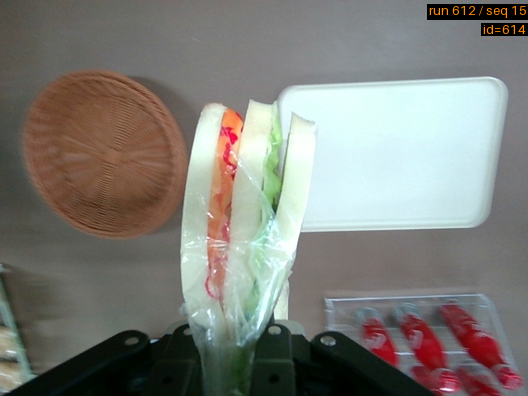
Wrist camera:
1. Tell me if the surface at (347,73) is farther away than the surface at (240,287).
Yes
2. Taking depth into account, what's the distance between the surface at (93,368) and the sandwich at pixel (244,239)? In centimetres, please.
6.1
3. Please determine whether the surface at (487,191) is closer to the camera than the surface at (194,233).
No
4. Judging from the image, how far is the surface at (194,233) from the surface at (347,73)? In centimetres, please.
50.9
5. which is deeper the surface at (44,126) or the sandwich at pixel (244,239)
surface at (44,126)
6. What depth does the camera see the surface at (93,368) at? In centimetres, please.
9.5
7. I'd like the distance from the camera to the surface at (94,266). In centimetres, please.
67.6
